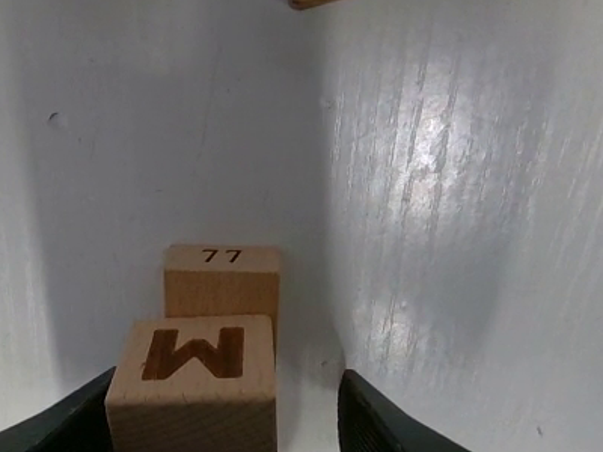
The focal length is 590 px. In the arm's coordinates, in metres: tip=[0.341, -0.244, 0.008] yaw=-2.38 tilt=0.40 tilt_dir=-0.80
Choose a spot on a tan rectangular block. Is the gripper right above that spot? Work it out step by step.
Tan rectangular block: pixel (190, 400)
Where the gripper would land: (230, 379)
Gap right in the picture ≈ -0.005 m
Gap up in the picture ≈ 0.023 m (measured in the arm's xy plane; from this camera angle, the point appears below the landing spot)
Picture right, in the arm's axes = (cos(yaw), sin(yaw)) = (cos(-2.38), sin(-2.38)) = (-0.724, -0.690)
Picture up, in the arm's axes = (-sin(yaw), cos(yaw)) = (0.690, -0.724)
Move = gap right * picture right + gap up * picture up = -0.005 * (-0.724, -0.690) + 0.023 * (0.690, -0.724) = (0.019, -0.013) m
New position = tip + move = (0.341, -0.244) + (0.019, -0.013) = (0.360, -0.257) m
Length of the move = sqrt(0.019^2 + (-0.013)^2) = 0.023 m
Lined up (within 0.02 m)? 0.023 >= 0.02, so no
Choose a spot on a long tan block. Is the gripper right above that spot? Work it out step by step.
Long tan block: pixel (211, 279)
Where the gripper would land: (230, 379)
Gap right in the picture ≈ -0.003 m
Gap up in the picture ≈ 0.033 m
Picture right, in the arm's axes = (cos(yaw), sin(yaw)) = (cos(-2.38), sin(-2.38)) = (-0.724, -0.690)
Picture up, in the arm's axes = (-sin(yaw), cos(yaw)) = (0.690, -0.724)
Move = gap right * picture right + gap up * picture up = -0.003 * (-0.724, -0.690) + 0.033 * (0.690, -0.724) = (0.025, -0.022) m
New position = tip + move = (0.341, -0.244) + (0.025, -0.022) = (0.366, -0.266) m
Length of the move = sqrt(0.025^2 + (-0.022)^2) = 0.033 m
Lined up (within 0.02 m)? 0.033 >= 0.02, so no
